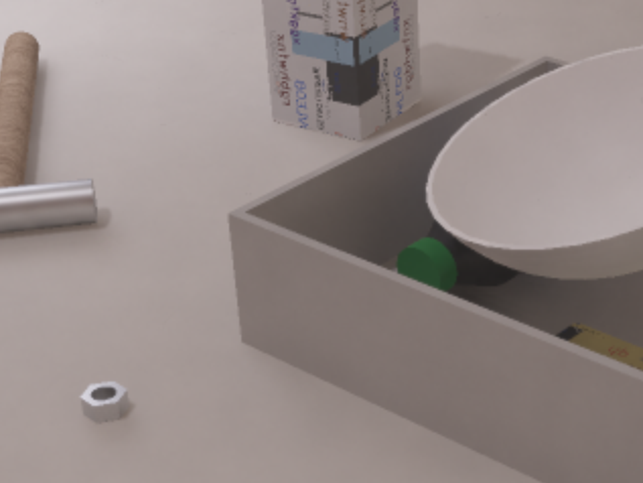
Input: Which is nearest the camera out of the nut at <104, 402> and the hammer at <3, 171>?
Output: nut
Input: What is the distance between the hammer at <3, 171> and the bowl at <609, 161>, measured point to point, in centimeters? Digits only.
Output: 36.8
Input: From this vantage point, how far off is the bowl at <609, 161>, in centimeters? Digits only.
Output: 83.6
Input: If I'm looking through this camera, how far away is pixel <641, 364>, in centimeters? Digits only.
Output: 77.3
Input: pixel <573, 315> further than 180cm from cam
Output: No.
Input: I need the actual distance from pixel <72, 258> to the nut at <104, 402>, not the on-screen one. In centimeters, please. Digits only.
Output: 17.2
